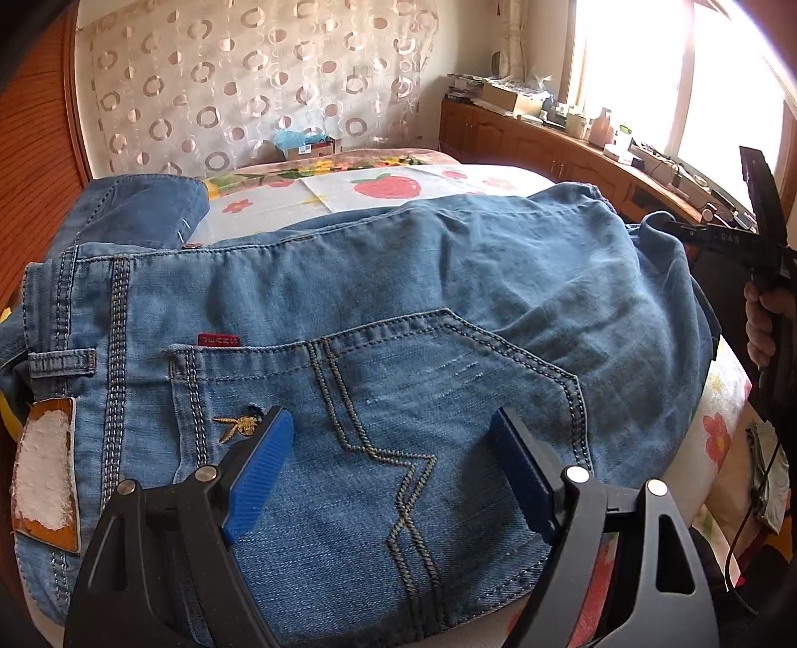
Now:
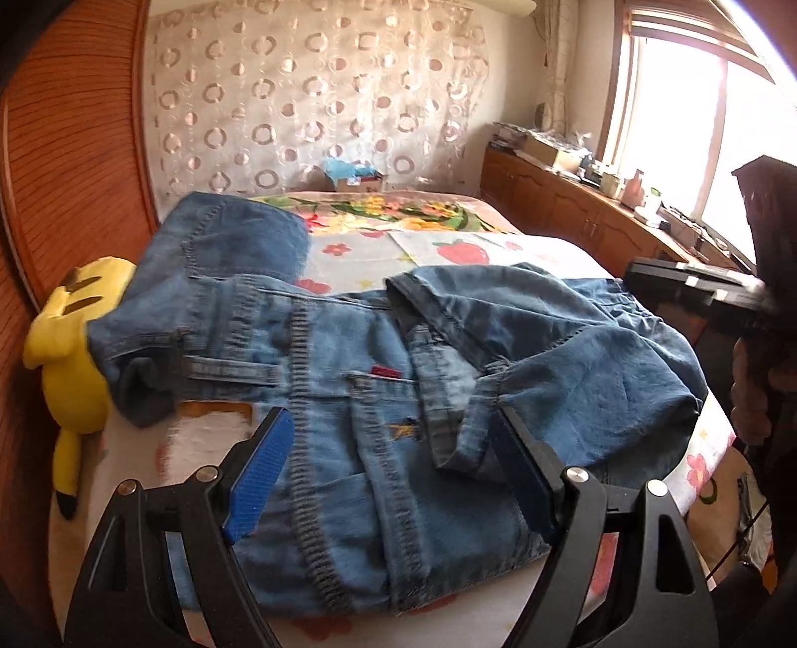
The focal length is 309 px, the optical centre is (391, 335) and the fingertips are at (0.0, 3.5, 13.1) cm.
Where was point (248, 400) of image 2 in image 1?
[71, 395]
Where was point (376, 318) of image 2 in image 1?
[224, 263]
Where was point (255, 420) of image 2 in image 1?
[74, 418]
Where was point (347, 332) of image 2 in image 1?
[181, 289]
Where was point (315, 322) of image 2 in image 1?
[137, 284]
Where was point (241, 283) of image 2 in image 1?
[61, 259]
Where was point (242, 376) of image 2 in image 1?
[63, 368]
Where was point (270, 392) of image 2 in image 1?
[88, 383]
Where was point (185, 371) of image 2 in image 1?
[30, 371]
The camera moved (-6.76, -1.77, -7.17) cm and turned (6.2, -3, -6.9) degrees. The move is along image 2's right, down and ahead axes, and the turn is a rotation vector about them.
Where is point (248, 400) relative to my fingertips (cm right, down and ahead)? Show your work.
Match in image 1: (71, 395)
Lens distortion: too large to triangulate
Depth: about 15.6 cm
Right of the camera: about -7.9 cm
Down from the camera: about 3.6 cm
From the fingertips = (right, down, depth) - fingertips = (-7.9, 3.6, 15.6) - (0.0, 3.5, 13.1) = (-7.9, 0.1, 2.5) cm
Would closing now pinch that exact spot? no
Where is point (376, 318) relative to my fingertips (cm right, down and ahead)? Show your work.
Match in image 1: (224, 263)
Lens distortion: too large to triangulate
Depth: about 22.8 cm
Right of the camera = (x - centre x) * depth / focal length = (376 - 391) * 22.8 / 309 = -1.1 cm
Down from the camera = (y - centre y) * depth / focal length = (318 - 335) * 22.8 / 309 = -1.3 cm
From the fingertips = (right, down, depth) - fingertips = (-1.1, -1.3, 22.8) - (0.0, 3.5, 13.1) = (-1.1, -4.8, 9.7) cm
Would closing now pinch that exact spot? no
